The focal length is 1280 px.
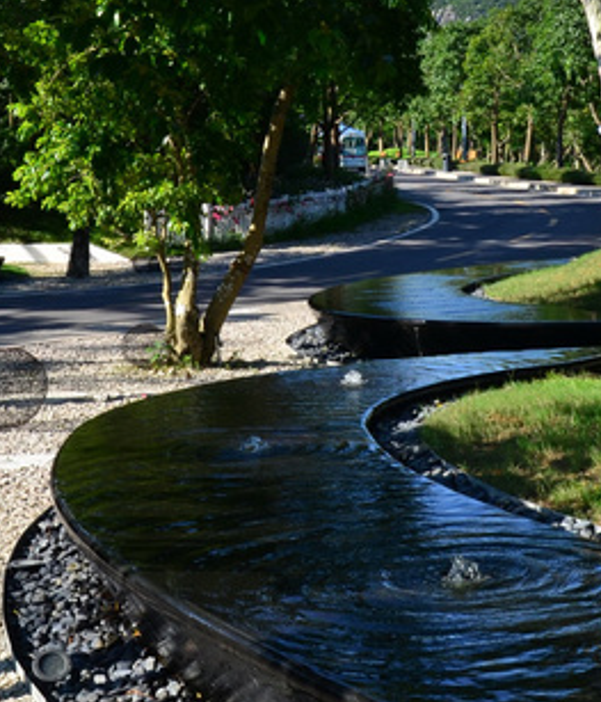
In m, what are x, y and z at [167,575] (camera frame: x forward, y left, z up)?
(5.46, 0.54, -0.92)

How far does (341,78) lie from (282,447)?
204 inches

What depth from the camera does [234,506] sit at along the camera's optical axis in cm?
666

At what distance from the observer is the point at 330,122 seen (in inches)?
2081

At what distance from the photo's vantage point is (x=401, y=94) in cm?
1155

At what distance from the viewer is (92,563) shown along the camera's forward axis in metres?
6.14

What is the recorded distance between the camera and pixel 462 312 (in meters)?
15.1

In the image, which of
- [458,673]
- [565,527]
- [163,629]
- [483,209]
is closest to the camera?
[458,673]

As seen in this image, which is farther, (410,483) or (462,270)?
(462,270)

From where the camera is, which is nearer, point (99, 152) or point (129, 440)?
point (129, 440)

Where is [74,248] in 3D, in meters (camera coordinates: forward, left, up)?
(28.35, 4.94, 2.28)

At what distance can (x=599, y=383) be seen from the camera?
9687 mm

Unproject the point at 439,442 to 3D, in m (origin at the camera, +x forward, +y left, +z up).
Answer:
(8.06, -0.87, -0.57)

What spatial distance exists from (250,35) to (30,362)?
24.7 ft

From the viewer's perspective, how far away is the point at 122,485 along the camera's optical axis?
23.8ft

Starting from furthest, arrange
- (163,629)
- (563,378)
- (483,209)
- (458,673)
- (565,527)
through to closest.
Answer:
(483,209), (563,378), (565,527), (163,629), (458,673)

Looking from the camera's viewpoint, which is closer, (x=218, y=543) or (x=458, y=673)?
(x=458, y=673)

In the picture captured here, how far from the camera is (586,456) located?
7160mm

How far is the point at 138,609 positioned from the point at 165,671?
0.28 metres

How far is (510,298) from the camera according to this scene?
684 inches

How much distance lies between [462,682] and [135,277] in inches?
980

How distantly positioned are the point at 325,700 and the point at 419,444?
14.1 feet

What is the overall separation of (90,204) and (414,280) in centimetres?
769
